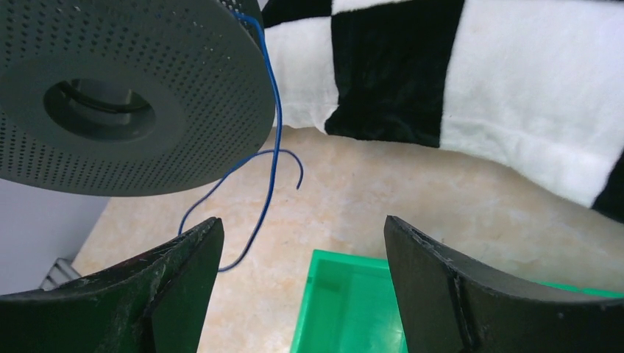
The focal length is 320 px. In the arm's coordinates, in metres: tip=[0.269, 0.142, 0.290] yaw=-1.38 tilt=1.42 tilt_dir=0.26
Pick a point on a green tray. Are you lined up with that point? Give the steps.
Green tray: at (349, 319)
Where the gripper would land if lowered vertically: (416, 307)
Offset right in the image ≈ -0.082 m
Offset up in the image ≈ -0.008 m
Image right, in the arm's axes = (cos(yaw), sin(yaw)) = (cos(-1.38), sin(-1.38)) = (0.190, -0.982)
Image up, in the arm's axes = (-sin(yaw), cos(yaw)) = (0.982, 0.190)
Move = offset right × image right + offset up × image up = -0.082 × (0.190, -0.982) + (-0.008) × (0.982, 0.190) = (-0.023, 0.079) m
Goal = tip + move = (0.269, 0.142) + (-0.023, 0.079) = (0.246, 0.221) m
Length of the move = √((-0.023)² + 0.079²) = 0.082 m
Lined up (within 0.02 m)? 0.082 ≥ 0.02, so no
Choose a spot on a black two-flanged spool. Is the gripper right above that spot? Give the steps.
Black two-flanged spool: at (137, 102)
Where the gripper would land if lowered vertically: (416, 307)
Offset right in the image ≈ -0.089 m
Offset up in the image ≈ 0.076 m
Image right, in the arm's axes = (cos(yaw), sin(yaw)) = (cos(-1.38), sin(-1.38)) = (0.190, -0.982)
Image up, in the arm's axes = (-sin(yaw), cos(yaw)) = (0.982, 0.190)
Move = offset right × image right + offset up × image up = -0.089 × (0.190, -0.982) + 0.076 × (0.982, 0.190) = (0.058, 0.102) m
Goal = tip + move = (0.269, 0.142) + (0.058, 0.102) = (0.327, 0.244) m
Length of the move = √(0.058² + 0.102²) = 0.117 m
Lined up (within 0.02 m)? 0.117 ≥ 0.02, so no
